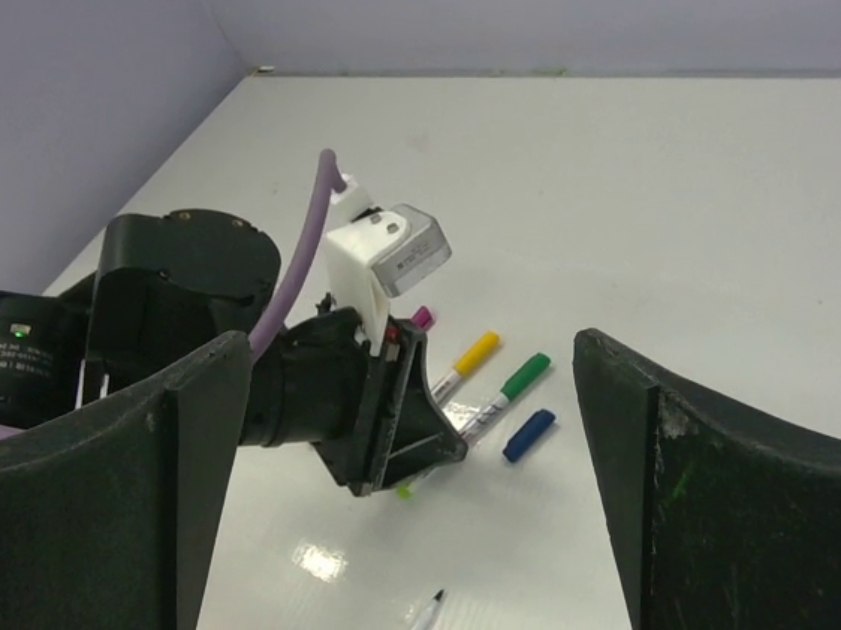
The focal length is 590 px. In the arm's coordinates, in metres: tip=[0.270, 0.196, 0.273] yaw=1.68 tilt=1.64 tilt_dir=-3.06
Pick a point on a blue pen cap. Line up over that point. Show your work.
Blue pen cap: pixel (527, 436)
Where the gripper would land: (563, 602)
Gap right in the picture ≈ -0.005 m
Gap up in the picture ≈ 0.098 m
Picture right, in the arm's axes = (cos(yaw), sin(yaw)) = (cos(1.68), sin(1.68)) = (-0.109, 0.994)
Picture up, in the arm's axes = (-sin(yaw), cos(yaw)) = (-0.994, -0.109)
Move = gap right * picture right + gap up * picture up = -0.005 * (-0.109, 0.994) + 0.098 * (-0.994, -0.109) = (-0.097, -0.016) m
Goal = tip + move = (0.270, 0.196) + (-0.097, -0.016) = (0.173, 0.180) m
Distance to move = sqrt((-0.097)^2 + (-0.016)^2) = 0.098 m
Lined up before the move (within 0.02 m)? 0.098 >= 0.02, so no
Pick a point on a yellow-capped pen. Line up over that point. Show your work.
Yellow-capped pen: pixel (487, 343)
Where the gripper would land: (563, 602)
Gap right in the picture ≈ -0.025 m
Gap up in the picture ≈ 0.177 m
Picture right, in the arm's axes = (cos(yaw), sin(yaw)) = (cos(1.68), sin(1.68)) = (-0.109, 0.994)
Picture up, in the arm's axes = (-sin(yaw), cos(yaw)) = (-0.994, -0.109)
Move = gap right * picture right + gap up * picture up = -0.025 * (-0.109, 0.994) + 0.177 * (-0.994, -0.109) = (-0.173, -0.044) m
Goal = tip + move = (0.270, 0.196) + (-0.173, -0.044) = (0.097, 0.152) m
Distance to move = sqrt((-0.173)^2 + (-0.044)^2) = 0.179 m
Lined up before the move (within 0.02 m)? 0.179 >= 0.02, so no
